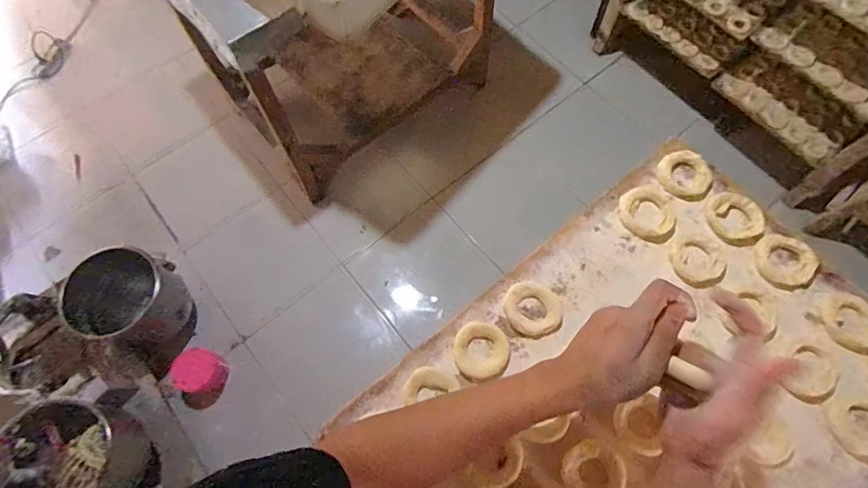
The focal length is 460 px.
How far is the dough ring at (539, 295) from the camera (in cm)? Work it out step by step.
Endpoints: (502, 310), (562, 310)
Real span ≈ 7.1 cm
Span in pixels = 562 − 502 = 60 px
Depth = focal length × real span ÷ span in pixels = 460 × 7.1 ÷ 60 = 54.4 cm
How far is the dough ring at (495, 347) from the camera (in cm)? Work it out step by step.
Endpoints: (479, 321), (479, 382)
Real span ≈ 7.1 cm
Span in pixels = 382 − 321 = 61 px
Depth = focal length × real span ÷ span in pixels = 460 × 7.1 ÷ 61 = 53.5 cm
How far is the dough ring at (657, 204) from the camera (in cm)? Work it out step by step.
Endpoints: (617, 213), (674, 214)
Real span ≈ 7.1 cm
Span in pixels = √((674 − 617)² + (214 − 213)²) = 57 px
Depth = focal length × real span ÷ span in pixels = 460 × 7.1 ÷ 57 = 57.3 cm
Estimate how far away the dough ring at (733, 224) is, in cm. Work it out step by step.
Endpoints: (706, 218), (765, 218)
Real span ≈ 7.5 cm
Span in pixels = 765 − 706 = 59 px
Depth = focal length × real span ÷ span in pixels = 460 × 7.5 ÷ 59 = 58.5 cm
